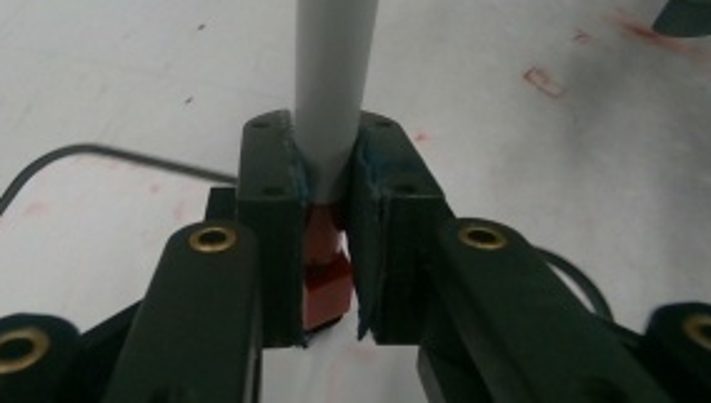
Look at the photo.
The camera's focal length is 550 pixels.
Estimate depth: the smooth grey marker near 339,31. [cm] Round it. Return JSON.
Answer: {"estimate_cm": 7}
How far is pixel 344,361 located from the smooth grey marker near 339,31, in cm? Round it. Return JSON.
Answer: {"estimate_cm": 8}
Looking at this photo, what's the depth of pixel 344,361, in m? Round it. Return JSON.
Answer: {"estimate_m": 0.12}
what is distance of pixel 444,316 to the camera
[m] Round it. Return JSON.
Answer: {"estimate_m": 0.08}
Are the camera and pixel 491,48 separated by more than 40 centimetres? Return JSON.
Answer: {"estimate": false}
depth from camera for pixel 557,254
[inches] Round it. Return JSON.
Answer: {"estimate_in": 6}
